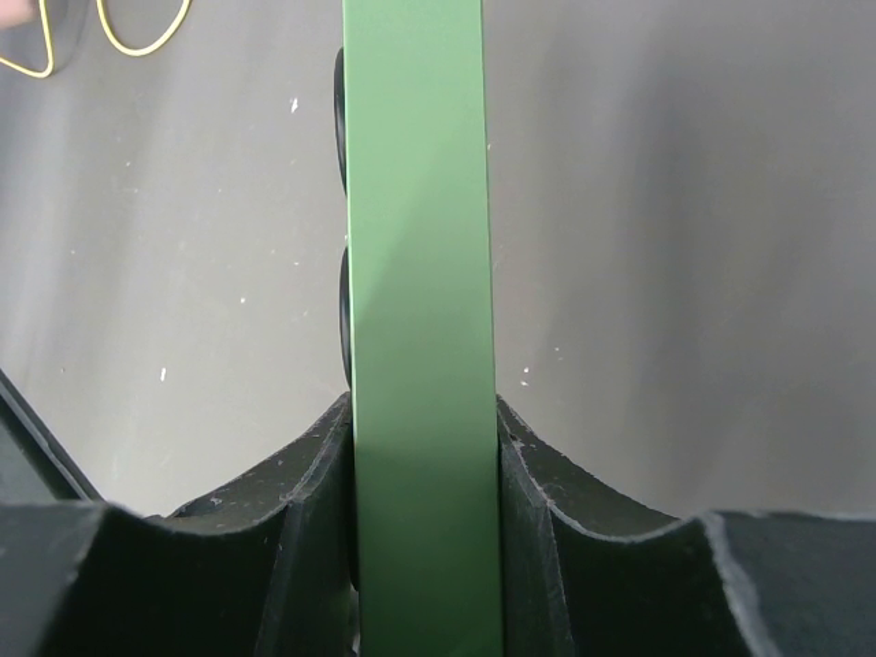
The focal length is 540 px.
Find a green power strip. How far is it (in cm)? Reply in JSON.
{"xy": [415, 205], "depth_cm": 10.7}
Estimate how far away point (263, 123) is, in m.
0.286
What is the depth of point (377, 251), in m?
0.106
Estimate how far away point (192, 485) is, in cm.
32.6
